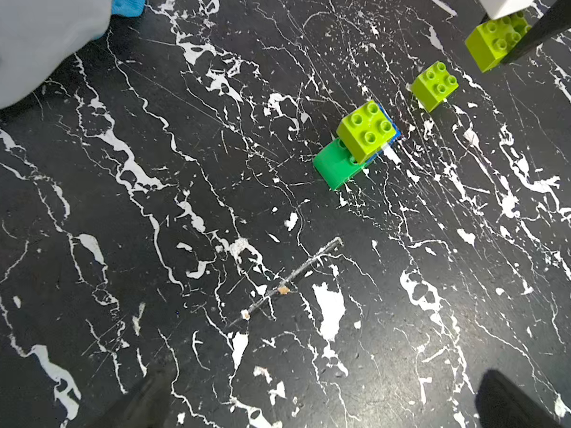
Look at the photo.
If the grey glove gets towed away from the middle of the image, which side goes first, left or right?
left
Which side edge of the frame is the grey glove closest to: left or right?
left
